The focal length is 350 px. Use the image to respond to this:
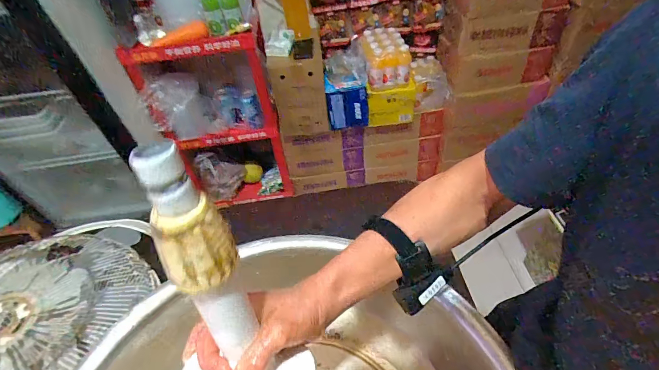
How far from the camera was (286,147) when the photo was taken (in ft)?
5.063

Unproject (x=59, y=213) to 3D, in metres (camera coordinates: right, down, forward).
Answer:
(-1.087, 0.114, 1.397)

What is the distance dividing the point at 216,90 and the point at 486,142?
124.1 centimetres

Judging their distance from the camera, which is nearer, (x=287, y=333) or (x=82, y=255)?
(x=287, y=333)

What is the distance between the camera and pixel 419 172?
1726 mm

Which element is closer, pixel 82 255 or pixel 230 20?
pixel 82 255

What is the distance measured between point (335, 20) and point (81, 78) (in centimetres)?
89.9

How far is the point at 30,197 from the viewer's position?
131.7 cm

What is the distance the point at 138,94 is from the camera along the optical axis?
1.179 metres

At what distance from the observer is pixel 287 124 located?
146.0 centimetres

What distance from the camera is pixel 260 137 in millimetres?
1483

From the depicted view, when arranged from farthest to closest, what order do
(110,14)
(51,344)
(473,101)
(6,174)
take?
(473,101) → (6,174) → (110,14) → (51,344)

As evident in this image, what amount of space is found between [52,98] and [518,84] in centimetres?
172.1

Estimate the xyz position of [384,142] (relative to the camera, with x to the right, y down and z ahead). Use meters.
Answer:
(0.251, -0.194, 1.587)

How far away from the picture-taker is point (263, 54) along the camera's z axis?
1.254 meters

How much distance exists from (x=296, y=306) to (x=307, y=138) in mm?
1242

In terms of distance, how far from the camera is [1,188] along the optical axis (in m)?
1.249

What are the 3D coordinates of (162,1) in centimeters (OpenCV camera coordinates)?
(-62.7, -69.0, 130.1)

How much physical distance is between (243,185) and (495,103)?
3.948 feet

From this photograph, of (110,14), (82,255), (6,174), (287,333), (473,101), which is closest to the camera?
(287,333)

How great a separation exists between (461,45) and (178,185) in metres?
1.439

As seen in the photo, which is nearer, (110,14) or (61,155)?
(110,14)

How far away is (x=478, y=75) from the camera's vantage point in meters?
1.418
